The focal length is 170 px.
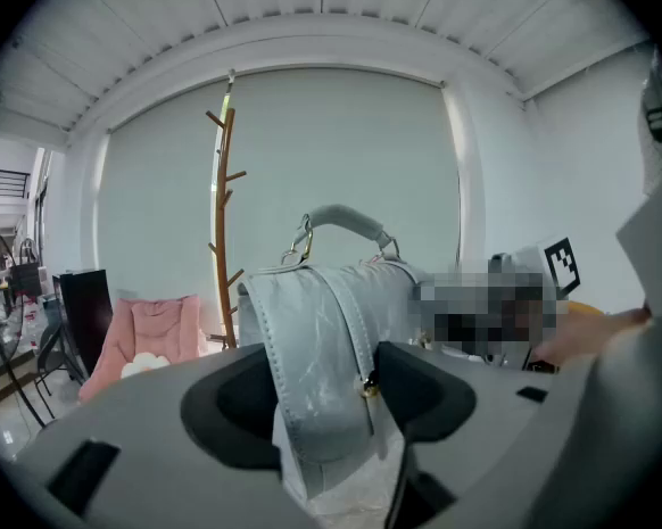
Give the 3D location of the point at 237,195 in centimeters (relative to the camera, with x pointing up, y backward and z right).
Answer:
(44.4, -96.9, -60.1)

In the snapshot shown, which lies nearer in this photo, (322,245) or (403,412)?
(403,412)

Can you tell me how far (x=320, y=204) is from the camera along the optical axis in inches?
39.38

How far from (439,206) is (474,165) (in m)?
0.428

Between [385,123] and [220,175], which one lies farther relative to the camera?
[385,123]

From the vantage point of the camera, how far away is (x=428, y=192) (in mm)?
1016

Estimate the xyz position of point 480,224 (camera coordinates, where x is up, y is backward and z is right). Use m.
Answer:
(0.275, -0.973, 1.058)

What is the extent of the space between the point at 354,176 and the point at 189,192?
44.97 inches

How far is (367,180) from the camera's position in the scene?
0.992 metres

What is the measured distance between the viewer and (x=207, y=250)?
1.002 m

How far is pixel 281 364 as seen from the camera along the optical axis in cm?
7.0

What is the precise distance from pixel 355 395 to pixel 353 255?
38.57 inches

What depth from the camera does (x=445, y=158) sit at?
3.239 ft

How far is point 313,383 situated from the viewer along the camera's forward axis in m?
0.074

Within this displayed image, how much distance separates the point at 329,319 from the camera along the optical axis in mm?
85

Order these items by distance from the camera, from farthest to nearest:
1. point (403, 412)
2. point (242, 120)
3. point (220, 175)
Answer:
point (242, 120) > point (220, 175) > point (403, 412)

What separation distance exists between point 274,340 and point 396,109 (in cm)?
151.2

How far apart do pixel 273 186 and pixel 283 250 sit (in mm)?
412

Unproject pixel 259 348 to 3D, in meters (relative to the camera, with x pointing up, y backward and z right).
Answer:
(-0.040, -0.073, -0.033)

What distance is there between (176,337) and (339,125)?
1707 mm

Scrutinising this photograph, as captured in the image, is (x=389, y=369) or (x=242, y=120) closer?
(x=389, y=369)

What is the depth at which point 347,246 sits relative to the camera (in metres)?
1.036

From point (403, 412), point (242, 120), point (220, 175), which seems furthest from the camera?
point (242, 120)
